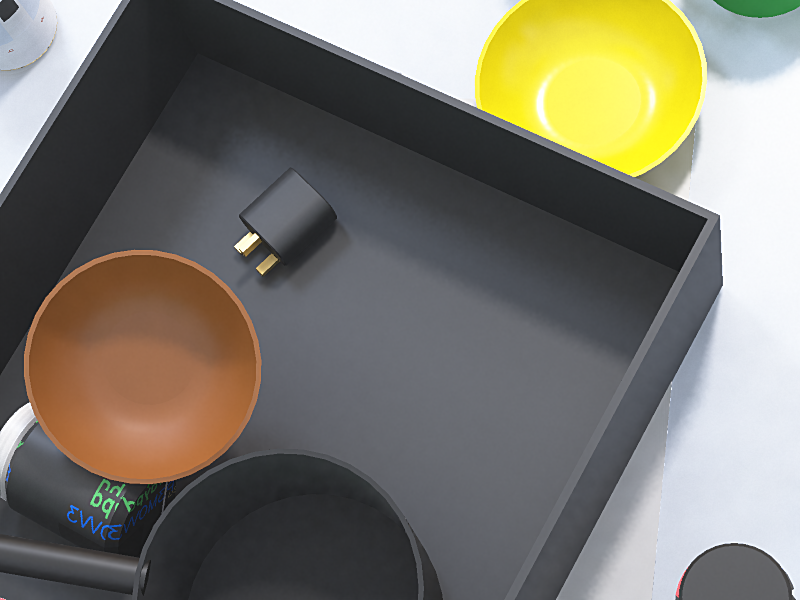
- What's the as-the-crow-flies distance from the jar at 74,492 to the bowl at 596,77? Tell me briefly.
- About 0.43 m.
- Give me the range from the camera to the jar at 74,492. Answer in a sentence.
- The jar at 74,492 sits about 1.16 m away.
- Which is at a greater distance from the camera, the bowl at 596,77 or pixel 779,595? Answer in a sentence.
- The bowl at 596,77 is the more distant one.
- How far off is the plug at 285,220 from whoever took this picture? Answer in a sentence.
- The depth is 1.24 m.
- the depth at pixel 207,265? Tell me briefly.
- Roughly 1.27 m.
